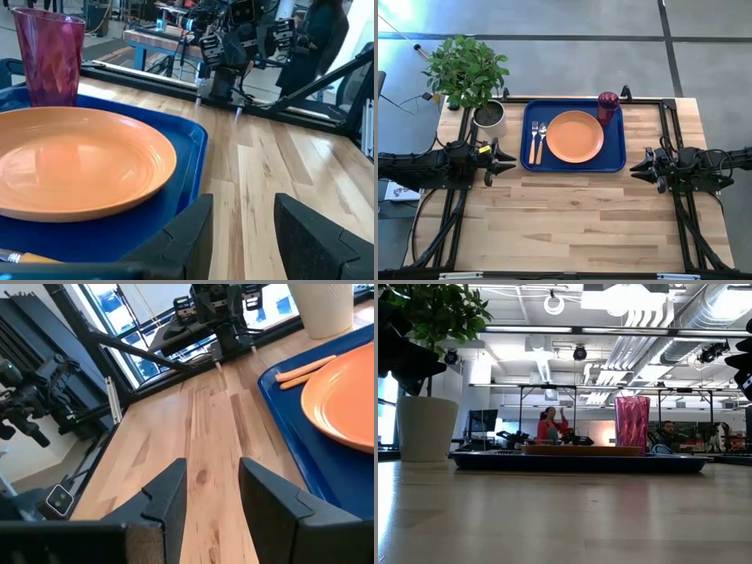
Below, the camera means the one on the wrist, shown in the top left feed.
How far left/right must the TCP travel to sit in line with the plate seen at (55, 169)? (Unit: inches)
8.4 to the left
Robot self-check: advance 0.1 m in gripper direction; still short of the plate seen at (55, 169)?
Yes.
